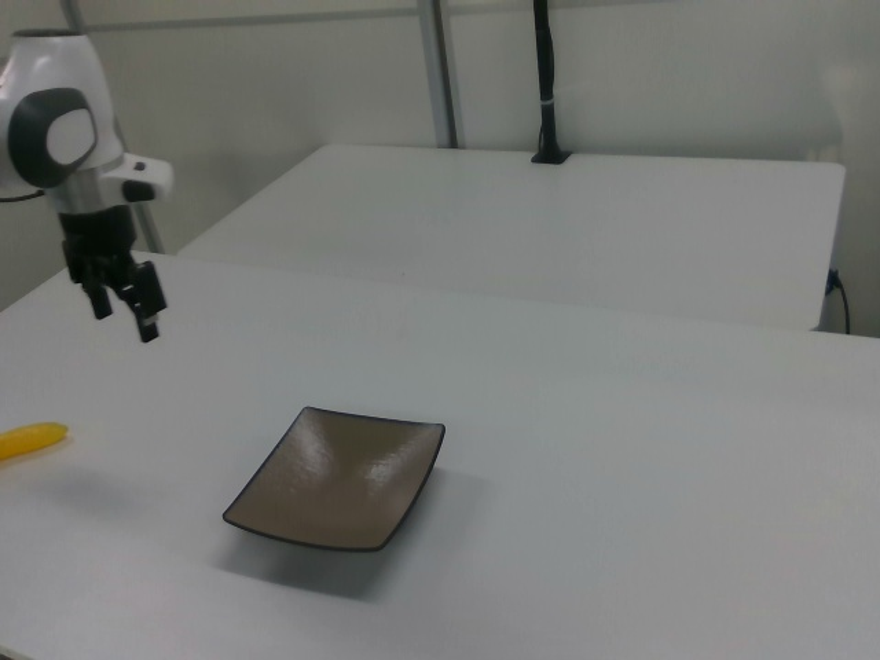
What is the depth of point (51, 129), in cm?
76.5
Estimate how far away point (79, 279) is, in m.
1.009
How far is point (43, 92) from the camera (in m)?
0.773
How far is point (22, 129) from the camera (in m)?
0.748
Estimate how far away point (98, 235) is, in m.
0.906
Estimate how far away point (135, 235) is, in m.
0.947
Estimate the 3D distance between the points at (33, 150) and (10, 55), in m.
0.109
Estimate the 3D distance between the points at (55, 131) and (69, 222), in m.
0.151
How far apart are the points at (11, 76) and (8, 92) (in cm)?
2.6
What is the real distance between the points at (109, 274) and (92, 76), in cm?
22.0
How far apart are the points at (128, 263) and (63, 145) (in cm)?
18.4
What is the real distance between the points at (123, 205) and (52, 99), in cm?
16.9
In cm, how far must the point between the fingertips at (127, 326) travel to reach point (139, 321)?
5.9
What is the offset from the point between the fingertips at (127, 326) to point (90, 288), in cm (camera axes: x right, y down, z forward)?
-4.0, -4.6, -1.3
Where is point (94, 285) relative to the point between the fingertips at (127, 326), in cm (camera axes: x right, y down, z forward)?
-3.9, -5.0, -0.3
